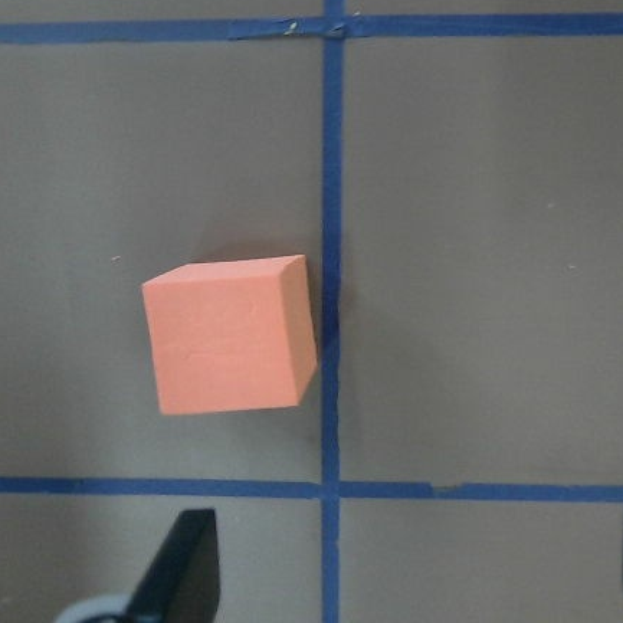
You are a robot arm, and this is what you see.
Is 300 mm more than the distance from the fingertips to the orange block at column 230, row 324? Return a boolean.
true
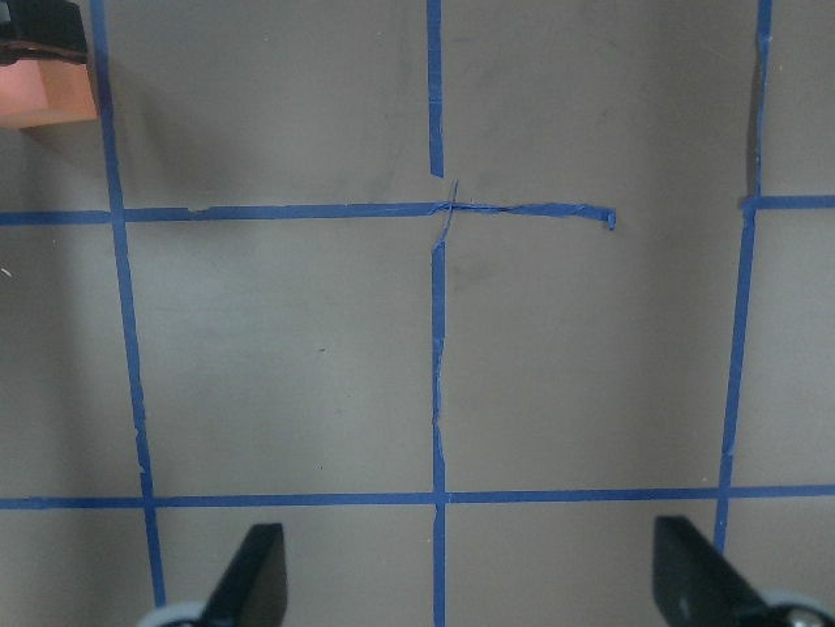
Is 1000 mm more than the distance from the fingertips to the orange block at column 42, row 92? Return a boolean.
true
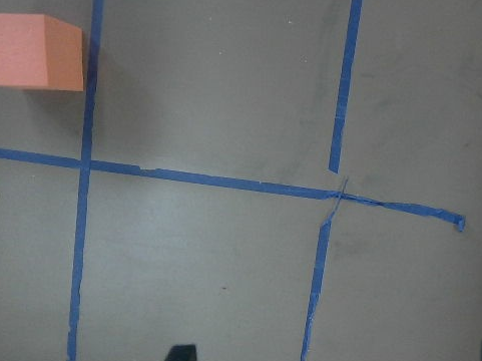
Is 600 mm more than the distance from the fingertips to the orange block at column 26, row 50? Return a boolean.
true
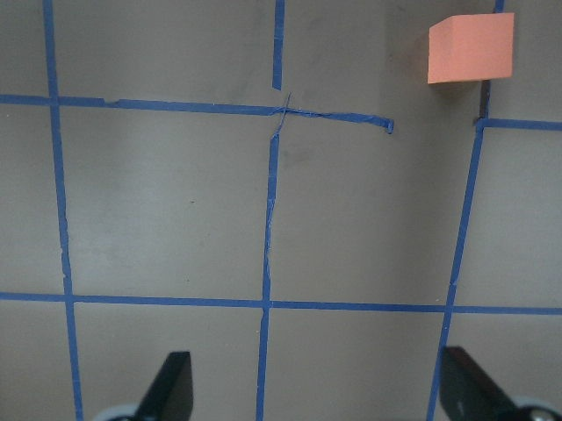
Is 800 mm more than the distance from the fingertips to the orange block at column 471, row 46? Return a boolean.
true
